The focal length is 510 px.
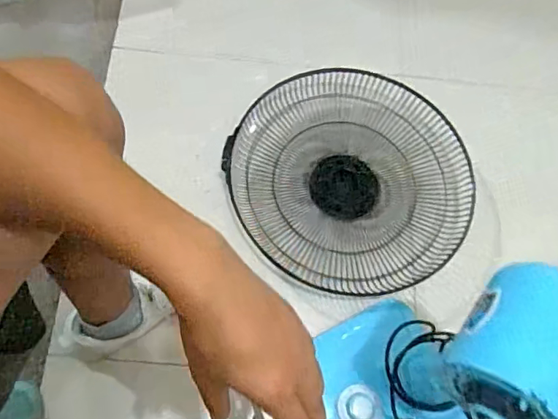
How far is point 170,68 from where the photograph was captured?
1016mm

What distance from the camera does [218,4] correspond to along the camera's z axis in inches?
45.04

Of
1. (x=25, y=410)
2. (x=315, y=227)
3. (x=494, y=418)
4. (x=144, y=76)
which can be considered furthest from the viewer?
(x=144, y=76)

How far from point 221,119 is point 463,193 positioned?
488 millimetres

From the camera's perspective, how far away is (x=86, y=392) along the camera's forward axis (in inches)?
30.28

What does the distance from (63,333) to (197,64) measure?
576mm

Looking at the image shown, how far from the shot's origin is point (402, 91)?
0.987 meters

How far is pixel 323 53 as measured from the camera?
1204 mm

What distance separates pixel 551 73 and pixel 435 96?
0.232 m

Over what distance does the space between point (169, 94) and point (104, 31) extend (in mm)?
185

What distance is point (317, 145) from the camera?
37.63 inches

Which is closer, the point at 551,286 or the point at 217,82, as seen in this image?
the point at 551,286

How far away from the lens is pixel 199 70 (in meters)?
1.015

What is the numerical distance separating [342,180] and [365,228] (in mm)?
97

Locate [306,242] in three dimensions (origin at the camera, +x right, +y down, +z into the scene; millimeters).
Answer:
(47, 56, 908)

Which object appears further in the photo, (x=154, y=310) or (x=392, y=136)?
(x=392, y=136)

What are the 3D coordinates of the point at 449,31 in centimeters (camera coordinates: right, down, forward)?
(37.5, -39.5, 113.8)

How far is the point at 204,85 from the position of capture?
1.025 m

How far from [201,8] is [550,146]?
83.8cm

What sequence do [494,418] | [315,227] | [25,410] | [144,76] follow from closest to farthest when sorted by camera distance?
[494,418], [25,410], [315,227], [144,76]

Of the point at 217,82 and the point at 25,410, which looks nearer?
the point at 25,410

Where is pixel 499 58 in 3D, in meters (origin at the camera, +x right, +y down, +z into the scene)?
(0.463, -0.321, 1.092)

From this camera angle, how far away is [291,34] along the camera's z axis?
3.932ft
